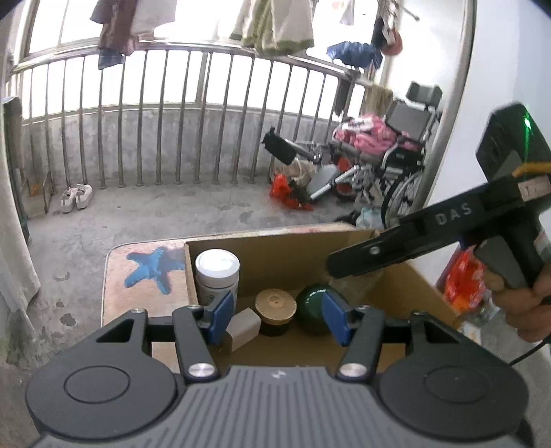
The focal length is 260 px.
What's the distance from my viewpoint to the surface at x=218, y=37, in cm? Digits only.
136.8
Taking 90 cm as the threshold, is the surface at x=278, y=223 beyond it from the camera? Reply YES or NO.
YES
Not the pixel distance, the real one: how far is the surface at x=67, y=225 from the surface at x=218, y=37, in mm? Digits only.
1587
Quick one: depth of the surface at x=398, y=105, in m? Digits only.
1.610
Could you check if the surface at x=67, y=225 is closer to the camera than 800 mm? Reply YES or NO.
NO
